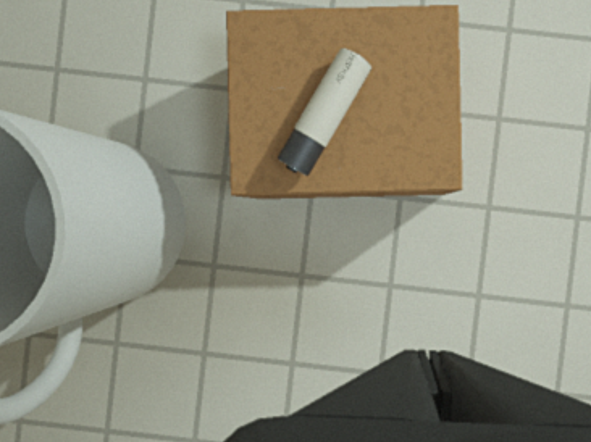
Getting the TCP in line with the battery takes 3.5 cm to the left and 8.1 cm up.
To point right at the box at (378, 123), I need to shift 1.4 cm to the left and 7.8 cm up.
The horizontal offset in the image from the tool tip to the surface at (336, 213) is 3.6 cm to the left.
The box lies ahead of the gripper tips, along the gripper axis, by 6.5 cm.
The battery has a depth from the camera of 20.8 cm.
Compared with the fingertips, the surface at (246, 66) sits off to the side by 6.8 cm to the left.
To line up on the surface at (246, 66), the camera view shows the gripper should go up.
